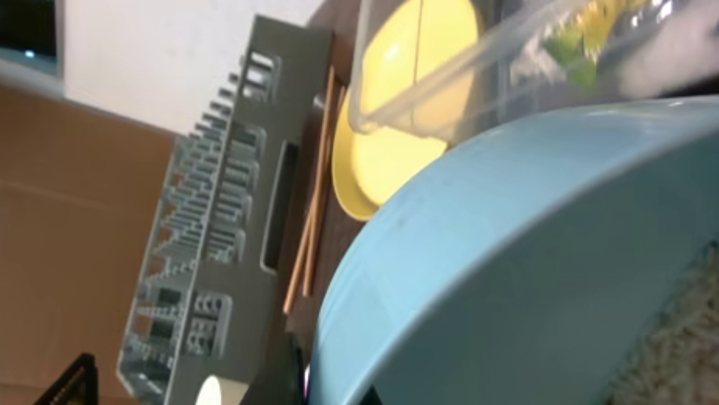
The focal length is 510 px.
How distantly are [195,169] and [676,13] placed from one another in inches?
32.50

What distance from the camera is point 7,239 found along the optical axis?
3.147ft

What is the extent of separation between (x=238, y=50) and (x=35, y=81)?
55.9 cm

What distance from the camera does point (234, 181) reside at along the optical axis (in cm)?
53.3

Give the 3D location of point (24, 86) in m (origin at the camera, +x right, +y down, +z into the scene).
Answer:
(-0.736, -0.255, 1.027)

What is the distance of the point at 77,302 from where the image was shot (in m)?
1.002

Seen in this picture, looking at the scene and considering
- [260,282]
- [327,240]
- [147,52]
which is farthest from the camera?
[147,52]

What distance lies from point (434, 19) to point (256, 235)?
32.1 cm

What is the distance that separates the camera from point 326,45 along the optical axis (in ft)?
2.022

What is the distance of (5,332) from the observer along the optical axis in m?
0.931

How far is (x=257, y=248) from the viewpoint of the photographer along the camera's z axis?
20.75 inches

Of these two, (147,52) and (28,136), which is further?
(28,136)

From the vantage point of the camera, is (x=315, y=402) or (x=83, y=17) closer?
(x=315, y=402)

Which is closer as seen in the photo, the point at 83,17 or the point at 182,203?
the point at 83,17

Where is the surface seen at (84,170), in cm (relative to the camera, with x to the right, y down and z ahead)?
(-60.5, -7.0, 105.3)

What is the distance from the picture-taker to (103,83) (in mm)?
990

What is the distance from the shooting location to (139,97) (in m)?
1.023

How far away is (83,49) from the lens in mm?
887

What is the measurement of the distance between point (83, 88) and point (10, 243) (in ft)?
1.175

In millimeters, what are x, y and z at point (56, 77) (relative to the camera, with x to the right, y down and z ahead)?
(-671, -278, 1046)

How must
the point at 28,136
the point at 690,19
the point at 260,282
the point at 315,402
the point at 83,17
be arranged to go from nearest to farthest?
the point at 315,402 → the point at 690,19 → the point at 260,282 → the point at 83,17 → the point at 28,136

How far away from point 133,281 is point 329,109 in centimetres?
76.3

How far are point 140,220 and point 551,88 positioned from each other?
1.053 meters
